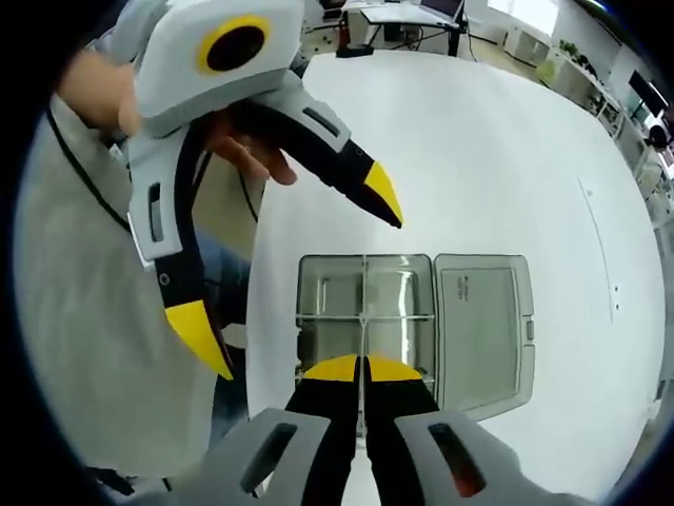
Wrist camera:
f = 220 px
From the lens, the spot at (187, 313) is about 7.9 cm away.
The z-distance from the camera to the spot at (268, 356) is 21.4 cm.
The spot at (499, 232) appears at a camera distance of 23.5 cm.
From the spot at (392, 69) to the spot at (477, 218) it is 42.0 cm.
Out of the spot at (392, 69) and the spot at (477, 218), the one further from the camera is the spot at (392, 69).
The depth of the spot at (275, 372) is 20.7 cm.
